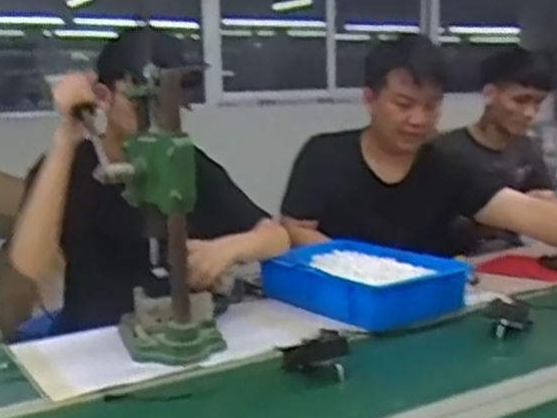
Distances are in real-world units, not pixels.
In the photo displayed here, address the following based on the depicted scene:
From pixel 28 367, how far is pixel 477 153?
136.0 centimetres

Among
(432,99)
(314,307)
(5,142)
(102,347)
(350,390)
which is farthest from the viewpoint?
(5,142)

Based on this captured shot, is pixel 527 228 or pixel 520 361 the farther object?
pixel 527 228

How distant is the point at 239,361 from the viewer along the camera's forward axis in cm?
122.2

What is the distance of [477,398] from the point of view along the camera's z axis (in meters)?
1.070

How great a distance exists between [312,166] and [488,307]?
659mm

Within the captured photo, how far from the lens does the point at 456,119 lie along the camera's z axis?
8.503 feet

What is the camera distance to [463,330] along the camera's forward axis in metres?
1.348

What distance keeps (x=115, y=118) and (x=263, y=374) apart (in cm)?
59.6

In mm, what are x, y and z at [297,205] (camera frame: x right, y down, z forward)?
(49, -8, 2029)

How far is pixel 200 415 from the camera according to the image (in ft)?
3.813

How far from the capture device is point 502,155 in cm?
212.4

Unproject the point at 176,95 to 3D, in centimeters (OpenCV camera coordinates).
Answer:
(-16.6, -18.5, 123.7)

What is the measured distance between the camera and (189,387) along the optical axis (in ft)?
3.821

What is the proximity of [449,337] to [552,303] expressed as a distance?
0.268 m

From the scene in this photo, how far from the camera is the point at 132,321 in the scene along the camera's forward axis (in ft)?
4.383

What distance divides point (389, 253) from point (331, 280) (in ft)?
0.639

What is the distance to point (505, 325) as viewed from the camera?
4.495ft

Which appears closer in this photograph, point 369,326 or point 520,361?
point 520,361

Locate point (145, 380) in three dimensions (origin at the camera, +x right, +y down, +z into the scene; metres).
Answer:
(-0.202, 0.260, 1.149)

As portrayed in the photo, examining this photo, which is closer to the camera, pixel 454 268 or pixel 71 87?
pixel 71 87

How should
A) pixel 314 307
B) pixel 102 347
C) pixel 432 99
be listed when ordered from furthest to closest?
pixel 432 99, pixel 314 307, pixel 102 347

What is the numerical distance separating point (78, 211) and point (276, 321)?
0.445 metres
